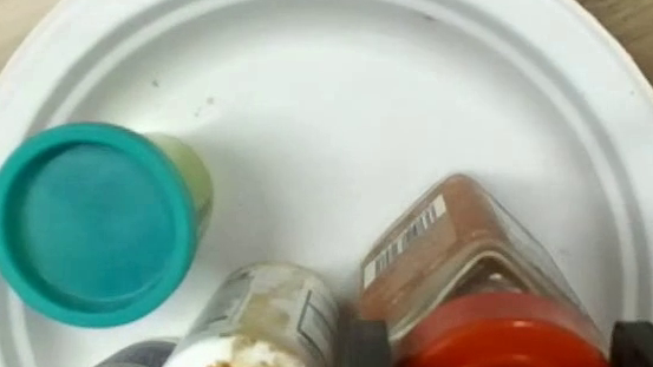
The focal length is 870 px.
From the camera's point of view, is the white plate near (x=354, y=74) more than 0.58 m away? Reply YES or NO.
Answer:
NO
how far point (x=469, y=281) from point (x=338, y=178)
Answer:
0.090 m
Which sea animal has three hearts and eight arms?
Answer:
An octopus
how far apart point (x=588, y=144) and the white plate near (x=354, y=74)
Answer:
0.068 m
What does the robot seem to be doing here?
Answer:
It seems to be picking up or placing a red-capped container.
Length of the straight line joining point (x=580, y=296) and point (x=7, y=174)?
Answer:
0.161 m
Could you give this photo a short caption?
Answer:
Assorted containers on a white plate
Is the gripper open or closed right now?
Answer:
The gripper looks open, with its two dark fingertips apart at the bottom edge.
